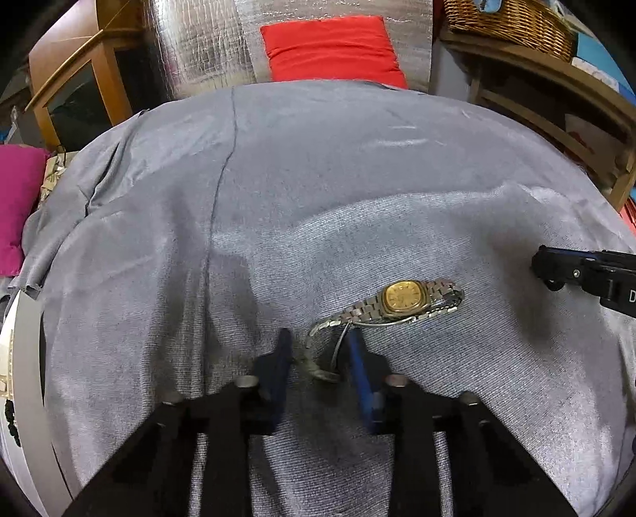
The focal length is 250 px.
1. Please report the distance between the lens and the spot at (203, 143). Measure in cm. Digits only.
33.6
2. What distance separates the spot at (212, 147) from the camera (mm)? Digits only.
325
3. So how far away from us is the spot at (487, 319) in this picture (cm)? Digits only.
11.3
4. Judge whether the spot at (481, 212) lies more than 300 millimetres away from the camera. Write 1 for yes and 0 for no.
0
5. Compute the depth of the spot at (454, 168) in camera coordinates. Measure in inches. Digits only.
8.1
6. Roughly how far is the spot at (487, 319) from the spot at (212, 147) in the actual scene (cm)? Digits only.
40.6
